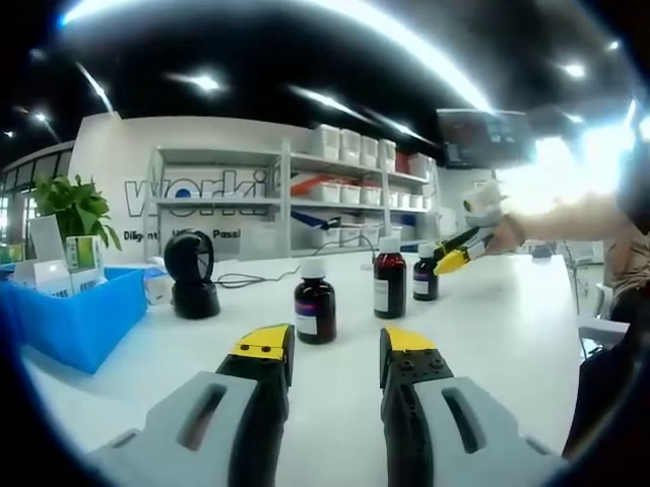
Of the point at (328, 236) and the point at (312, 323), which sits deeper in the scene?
point at (328, 236)
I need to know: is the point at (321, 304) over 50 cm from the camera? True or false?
False.
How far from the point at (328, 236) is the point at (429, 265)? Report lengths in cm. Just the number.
190.9
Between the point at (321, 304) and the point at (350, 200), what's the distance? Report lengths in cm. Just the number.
231.5
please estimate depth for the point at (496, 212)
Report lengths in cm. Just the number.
28.5
